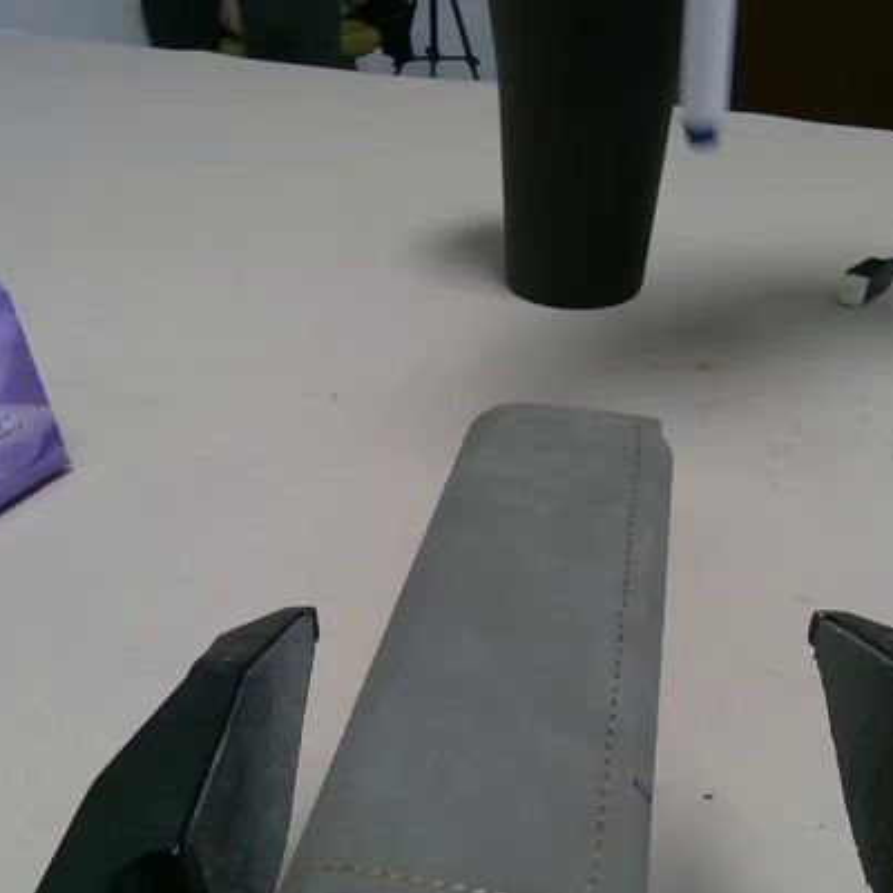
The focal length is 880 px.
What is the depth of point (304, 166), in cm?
53.6
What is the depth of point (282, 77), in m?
0.767
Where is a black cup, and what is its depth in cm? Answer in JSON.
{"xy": [586, 146], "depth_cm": 32.1}
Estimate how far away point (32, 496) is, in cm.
25.9
